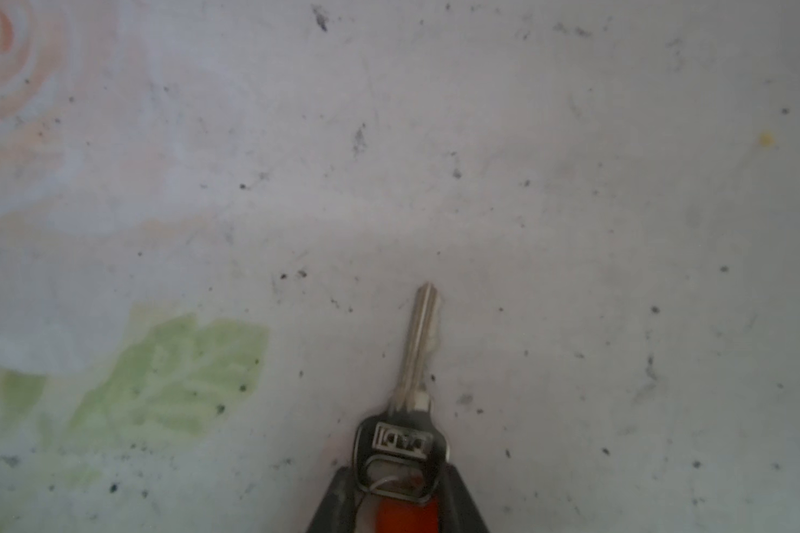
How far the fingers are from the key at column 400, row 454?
0.8 centimetres.
